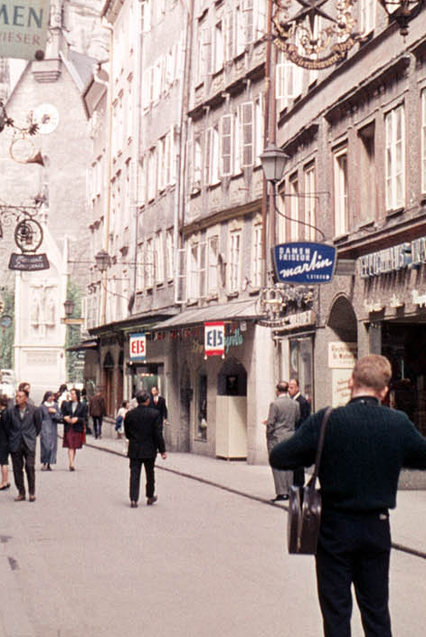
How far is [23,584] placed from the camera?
43.8ft

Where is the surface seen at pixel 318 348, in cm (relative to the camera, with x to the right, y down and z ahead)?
(208, 59, 3035)

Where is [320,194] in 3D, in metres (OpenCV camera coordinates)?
(2.16, -2.50, 30.86)

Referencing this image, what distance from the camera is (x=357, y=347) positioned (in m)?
28.4

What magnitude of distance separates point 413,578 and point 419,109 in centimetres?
1119

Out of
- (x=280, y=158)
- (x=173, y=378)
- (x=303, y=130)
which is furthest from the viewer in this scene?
(x=173, y=378)

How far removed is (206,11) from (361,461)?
126 ft

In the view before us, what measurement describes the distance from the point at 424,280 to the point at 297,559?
28.6 feet

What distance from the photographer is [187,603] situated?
476 inches

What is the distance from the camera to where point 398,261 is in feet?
80.2

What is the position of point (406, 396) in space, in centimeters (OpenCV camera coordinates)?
(338, 136, 2701)

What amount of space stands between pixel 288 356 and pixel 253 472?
316 centimetres

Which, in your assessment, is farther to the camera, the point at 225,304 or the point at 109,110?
the point at 109,110

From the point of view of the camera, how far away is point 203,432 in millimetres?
42511

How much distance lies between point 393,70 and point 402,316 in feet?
13.2

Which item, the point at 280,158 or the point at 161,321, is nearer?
the point at 280,158

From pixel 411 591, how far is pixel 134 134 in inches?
1753

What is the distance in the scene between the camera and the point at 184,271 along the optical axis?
46.1 m

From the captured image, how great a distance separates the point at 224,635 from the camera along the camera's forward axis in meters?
10.5

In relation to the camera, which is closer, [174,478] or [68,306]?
[174,478]

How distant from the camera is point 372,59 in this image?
27.1 meters

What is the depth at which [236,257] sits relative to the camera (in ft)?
133

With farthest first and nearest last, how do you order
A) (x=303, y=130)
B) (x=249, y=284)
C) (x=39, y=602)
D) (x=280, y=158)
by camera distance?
(x=249, y=284) > (x=303, y=130) > (x=280, y=158) > (x=39, y=602)
